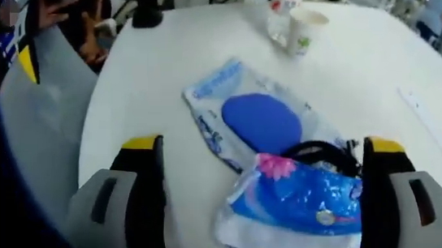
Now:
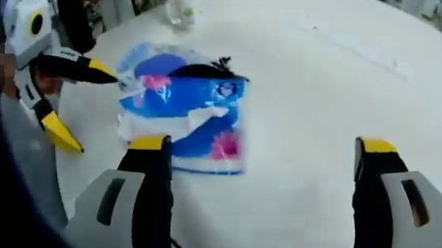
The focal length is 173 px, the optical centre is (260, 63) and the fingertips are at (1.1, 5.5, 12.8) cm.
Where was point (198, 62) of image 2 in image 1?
[320, 134]
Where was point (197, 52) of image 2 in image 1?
[313, 110]
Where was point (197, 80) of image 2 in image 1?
[330, 177]
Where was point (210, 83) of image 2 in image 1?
[343, 186]
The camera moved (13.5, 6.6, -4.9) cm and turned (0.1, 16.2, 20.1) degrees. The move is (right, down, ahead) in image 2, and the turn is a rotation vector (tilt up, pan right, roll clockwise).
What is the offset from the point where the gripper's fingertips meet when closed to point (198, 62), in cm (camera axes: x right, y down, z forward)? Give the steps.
Match in image 1: (320, 134)
Lens distortion: too large to triangulate
Estimated depth ≈ 26.0 cm
Right of the camera ≈ -9.8 cm
Down from the camera ≈ -0.2 cm
From the fingertips = (right, down, depth) - fingertips = (-9.8, -0.2, 26.0) - (1.1, 5.5, 12.8) = (-10.9, -5.7, 13.2) cm
Between the fingers? no
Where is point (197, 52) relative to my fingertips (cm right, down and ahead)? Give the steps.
Match in image 1: (313, 110)
Lens distortion: too large to triangulate
Estimated depth ≈ 28.1 cm
Right of the camera ≈ -10.9 cm
Down from the camera ≈ -1.9 cm
From the fingertips = (right, down, depth) - fingertips = (-10.9, -1.9, 28.1) - (1.1, 5.5, 12.8) = (-12.0, -7.4, 15.3) cm
Between the fingers? no
